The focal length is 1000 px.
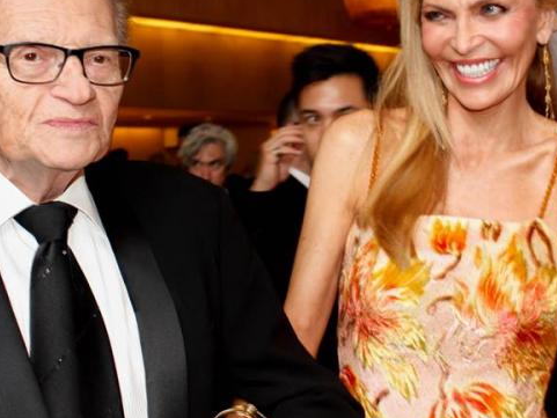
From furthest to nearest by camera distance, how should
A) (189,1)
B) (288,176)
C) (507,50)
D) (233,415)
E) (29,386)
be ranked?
(189,1) > (288,176) > (507,50) > (233,415) > (29,386)

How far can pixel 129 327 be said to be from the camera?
135cm

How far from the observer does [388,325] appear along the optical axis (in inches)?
76.3

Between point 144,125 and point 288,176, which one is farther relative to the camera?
point 144,125

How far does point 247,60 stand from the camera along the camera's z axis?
12.8 m

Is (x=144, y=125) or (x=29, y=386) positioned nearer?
(x=29, y=386)

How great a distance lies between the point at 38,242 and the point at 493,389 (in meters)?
0.98

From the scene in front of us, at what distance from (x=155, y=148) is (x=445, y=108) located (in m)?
11.1

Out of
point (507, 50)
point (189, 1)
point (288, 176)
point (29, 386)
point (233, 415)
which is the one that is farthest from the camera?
point (189, 1)

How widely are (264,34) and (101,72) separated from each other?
460 inches

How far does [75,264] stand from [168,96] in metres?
10.6

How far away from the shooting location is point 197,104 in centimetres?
1218

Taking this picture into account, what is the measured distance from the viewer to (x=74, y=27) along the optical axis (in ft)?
4.41

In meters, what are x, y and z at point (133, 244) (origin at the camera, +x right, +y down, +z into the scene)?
(-0.20, 0.05, 1.38)

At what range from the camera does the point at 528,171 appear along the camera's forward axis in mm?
2055

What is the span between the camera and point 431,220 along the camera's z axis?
1999 mm

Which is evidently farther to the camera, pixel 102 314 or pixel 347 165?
pixel 347 165

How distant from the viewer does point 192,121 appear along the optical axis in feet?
41.5

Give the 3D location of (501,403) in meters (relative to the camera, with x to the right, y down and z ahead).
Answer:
(0.42, 0.37, 1.91)

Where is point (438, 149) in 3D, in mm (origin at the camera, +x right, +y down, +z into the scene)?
(328, -121, 2049)

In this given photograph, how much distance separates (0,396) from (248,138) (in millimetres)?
12682

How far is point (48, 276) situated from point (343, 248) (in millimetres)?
863

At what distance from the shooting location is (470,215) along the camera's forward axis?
79.9 inches
